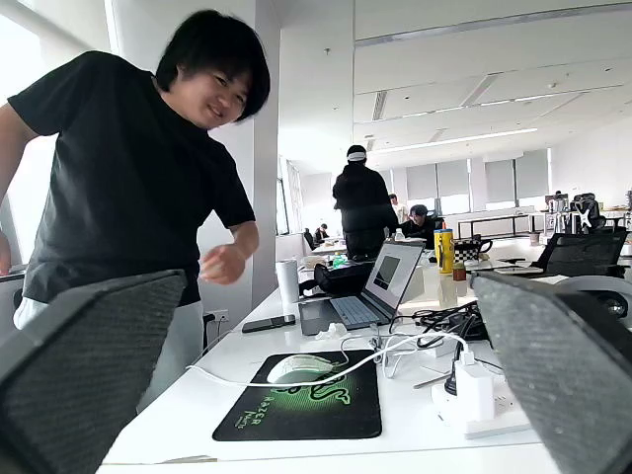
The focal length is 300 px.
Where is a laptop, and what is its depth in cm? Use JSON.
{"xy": [373, 306], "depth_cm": 95.6}
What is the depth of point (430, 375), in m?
0.53
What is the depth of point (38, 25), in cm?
162.5
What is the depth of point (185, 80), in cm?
71.2
